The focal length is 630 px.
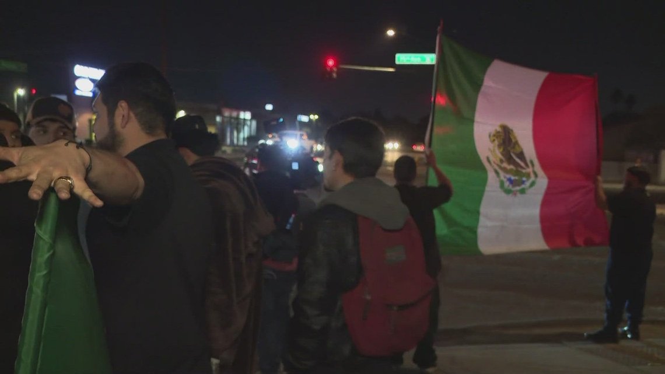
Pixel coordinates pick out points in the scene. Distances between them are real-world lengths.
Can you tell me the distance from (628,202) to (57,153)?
6151 millimetres

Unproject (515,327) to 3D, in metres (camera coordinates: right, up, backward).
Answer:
(2.11, -1.61, -7.25)

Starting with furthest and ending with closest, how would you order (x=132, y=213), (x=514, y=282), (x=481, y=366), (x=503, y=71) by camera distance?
1. (x=514, y=282)
2. (x=503, y=71)
3. (x=481, y=366)
4. (x=132, y=213)

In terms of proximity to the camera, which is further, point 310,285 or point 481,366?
point 481,366

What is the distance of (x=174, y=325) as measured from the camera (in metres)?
1.85

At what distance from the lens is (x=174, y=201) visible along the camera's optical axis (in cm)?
186

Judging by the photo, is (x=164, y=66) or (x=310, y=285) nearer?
(x=310, y=285)

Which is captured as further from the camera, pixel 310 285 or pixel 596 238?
pixel 596 238

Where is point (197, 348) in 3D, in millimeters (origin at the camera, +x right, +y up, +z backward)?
(-420, -502, -1959)

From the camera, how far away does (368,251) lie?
7.48ft

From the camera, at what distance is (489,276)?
386 inches

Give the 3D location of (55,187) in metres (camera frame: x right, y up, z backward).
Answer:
(-0.49, 0.00, -1.12)

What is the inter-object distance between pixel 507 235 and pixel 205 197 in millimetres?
5589

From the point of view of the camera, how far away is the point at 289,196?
4734 millimetres

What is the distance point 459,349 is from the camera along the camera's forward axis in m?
6.12

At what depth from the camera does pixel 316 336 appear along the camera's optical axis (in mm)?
2283

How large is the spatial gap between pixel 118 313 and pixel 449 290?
7409 millimetres

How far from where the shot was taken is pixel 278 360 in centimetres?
454

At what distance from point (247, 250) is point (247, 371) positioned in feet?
1.67

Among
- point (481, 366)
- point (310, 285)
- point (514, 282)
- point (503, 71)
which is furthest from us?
point (514, 282)

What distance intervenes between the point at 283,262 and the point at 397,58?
1928 cm

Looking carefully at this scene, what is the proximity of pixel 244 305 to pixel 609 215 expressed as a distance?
64.3 ft

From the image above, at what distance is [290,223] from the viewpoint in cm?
468
